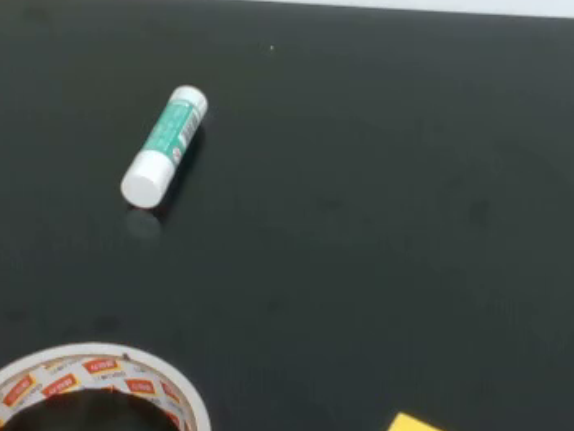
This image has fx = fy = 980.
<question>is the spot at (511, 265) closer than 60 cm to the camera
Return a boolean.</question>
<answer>True</answer>
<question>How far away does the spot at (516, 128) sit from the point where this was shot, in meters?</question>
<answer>0.568 m.</answer>
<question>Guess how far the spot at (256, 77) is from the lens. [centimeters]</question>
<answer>58.4 cm.</answer>
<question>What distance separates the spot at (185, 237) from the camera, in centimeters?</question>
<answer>47.6 cm.</answer>
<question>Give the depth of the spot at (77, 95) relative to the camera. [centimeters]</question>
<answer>55.7 cm.</answer>
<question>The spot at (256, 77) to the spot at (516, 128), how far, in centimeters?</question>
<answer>15.4 cm.</answer>
